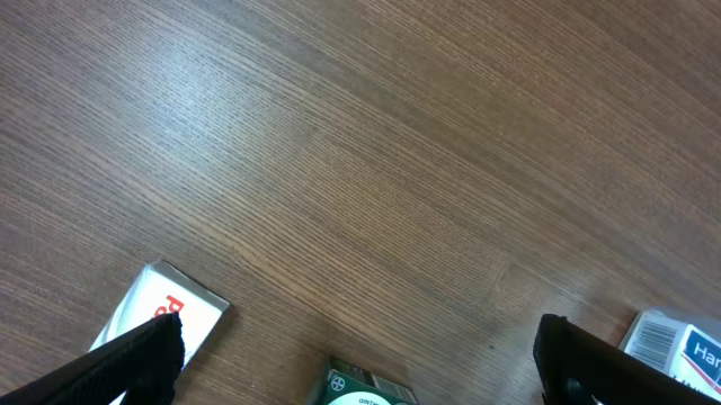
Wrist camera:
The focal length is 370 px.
(1) how much to nudge the hand left or right for the green Zam-Buk box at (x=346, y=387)
Solution: 0.8 cm to the left
(2) What forward advance puts the fingertips level with the green Zam-Buk box?
Solution: 7.3 cm
(3) vertical offset, wrist-cam image, gripper line to the green Zam-Buk box
Solution: 11.8 cm down
